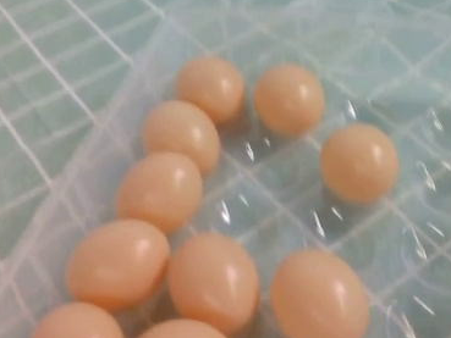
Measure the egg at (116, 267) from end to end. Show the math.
True size ≈ 4.6 cm
Edge pixels: (103, 308), (132, 220)
Size in pixels = √((132 - 103)² + (308 - 220)²) = 93 px
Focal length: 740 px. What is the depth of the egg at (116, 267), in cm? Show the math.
Distance from the camera = focal length × true size / size in pixels = 740 × 4.6 / 93 = 36.6 cm
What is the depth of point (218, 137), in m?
0.466
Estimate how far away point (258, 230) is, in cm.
42.8
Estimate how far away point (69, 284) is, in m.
0.367
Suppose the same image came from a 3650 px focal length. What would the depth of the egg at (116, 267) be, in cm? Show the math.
Distance from the camera = focal length × true size / size in pixels = 3650 × 4.6 / 93 = 180.5 cm
